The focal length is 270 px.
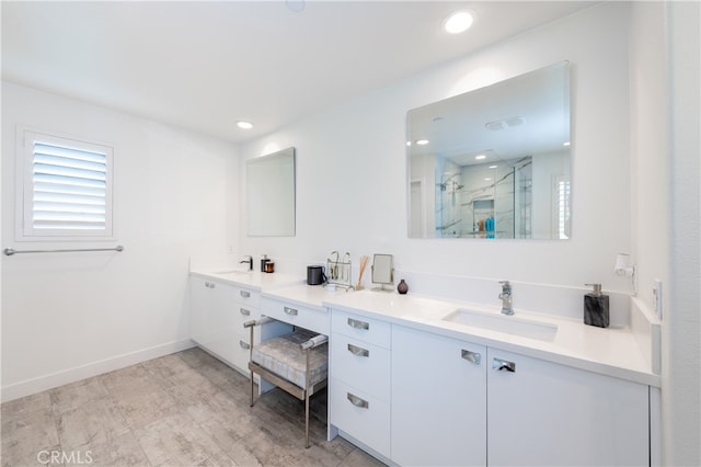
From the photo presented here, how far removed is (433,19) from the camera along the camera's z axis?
4.76ft

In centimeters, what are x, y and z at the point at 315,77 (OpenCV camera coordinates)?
(-25, -115, 200)

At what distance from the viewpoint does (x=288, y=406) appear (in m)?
2.03

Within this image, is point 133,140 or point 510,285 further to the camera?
point 133,140

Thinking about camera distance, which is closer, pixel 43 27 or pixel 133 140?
pixel 43 27

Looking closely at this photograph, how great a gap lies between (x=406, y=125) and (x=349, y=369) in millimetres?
1673

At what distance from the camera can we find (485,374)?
1.14m

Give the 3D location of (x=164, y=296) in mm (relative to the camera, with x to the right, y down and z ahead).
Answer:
(-1975, 670, 2902)

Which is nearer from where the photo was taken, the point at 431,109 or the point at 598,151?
the point at 598,151

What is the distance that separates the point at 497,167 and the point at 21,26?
9.22 ft

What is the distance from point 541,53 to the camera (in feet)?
4.88

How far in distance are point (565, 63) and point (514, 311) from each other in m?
1.33

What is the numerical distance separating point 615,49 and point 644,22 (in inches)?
14.8

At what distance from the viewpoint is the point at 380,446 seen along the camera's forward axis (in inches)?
57.7

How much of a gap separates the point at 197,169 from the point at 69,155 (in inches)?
41.0

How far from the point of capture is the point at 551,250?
1.46 m

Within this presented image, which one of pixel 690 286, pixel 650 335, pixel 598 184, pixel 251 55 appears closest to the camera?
pixel 690 286

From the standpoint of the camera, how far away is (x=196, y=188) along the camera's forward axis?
3.15 m

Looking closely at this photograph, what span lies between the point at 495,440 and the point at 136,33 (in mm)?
2728

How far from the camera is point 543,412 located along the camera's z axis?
102 cm

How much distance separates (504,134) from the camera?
1.58 meters

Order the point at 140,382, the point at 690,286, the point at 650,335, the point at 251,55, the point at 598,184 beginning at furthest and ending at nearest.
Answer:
the point at 140,382
the point at 251,55
the point at 598,184
the point at 650,335
the point at 690,286

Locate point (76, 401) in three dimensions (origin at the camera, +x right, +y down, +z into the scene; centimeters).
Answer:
(-210, 129, 209)
